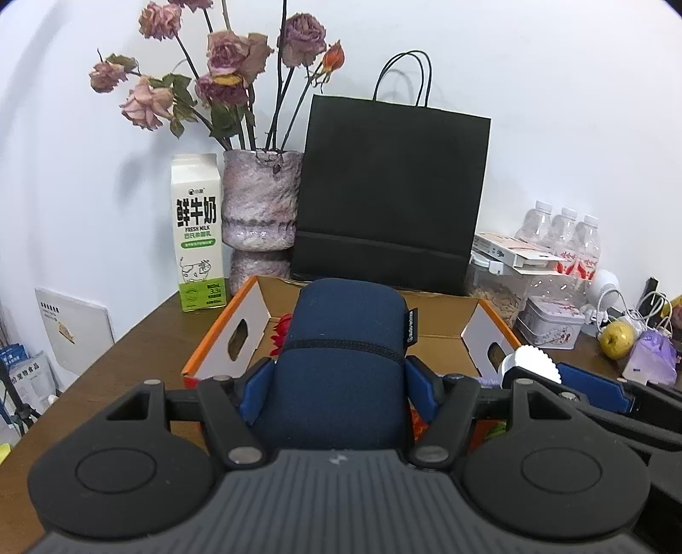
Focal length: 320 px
Of the point at (152, 259) and the point at (502, 98), which one is farther from the camera?
The point at (152, 259) sits farther back.
Is the point at (460, 248) nearer than 28 centimetres to the camera or not? Reply YES or NO.
NO
Along the viewing direction, how far away is the point at (492, 36)? (Unit: cm) A rough figure will do.
Close to 38 centimetres.
Estimate how far from the lens the point at (503, 110) is. (Unit: cm) A rough figure will do.
44 centimetres or so.
Estimate, in the real 3D scene, the distance from the point at (320, 43) to the point at (460, 248). (Unit: cm) A rough figure will do.
The distance is about 33 centimetres.
Estimate the camera's range to the point at (320, 43). (Unit: cm) A rough figure will do.
Looks like 29 centimetres.
